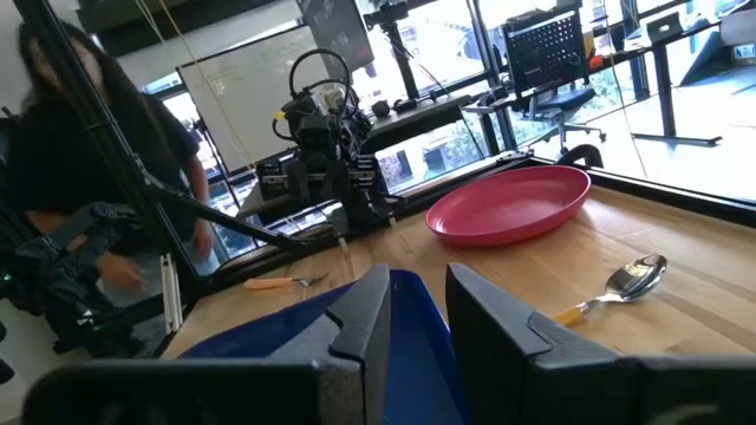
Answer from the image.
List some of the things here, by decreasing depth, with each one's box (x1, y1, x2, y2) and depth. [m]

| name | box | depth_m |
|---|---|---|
| standing desk | [463, 21, 722, 146] | 3.026 |
| whiteboard | [178, 26, 328, 172] | 2.852 |
| laptop | [646, 12, 683, 45] | 2.533 |
| black office chair | [502, 6, 606, 155] | 2.271 |
| black monitor | [296, 0, 374, 79] | 1.238 |
| red oval plate | [426, 165, 591, 247] | 0.647 |
| metal spoon | [553, 255, 667, 326] | 0.351 |
| blue plastic tray | [181, 270, 469, 425] | 0.340 |

